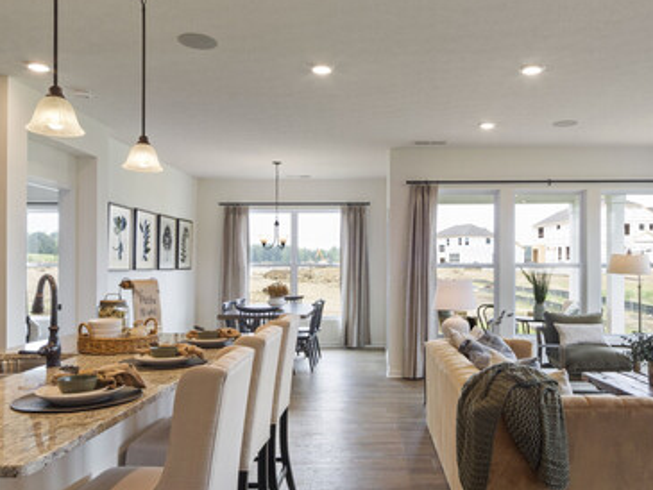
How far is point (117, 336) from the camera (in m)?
2.955
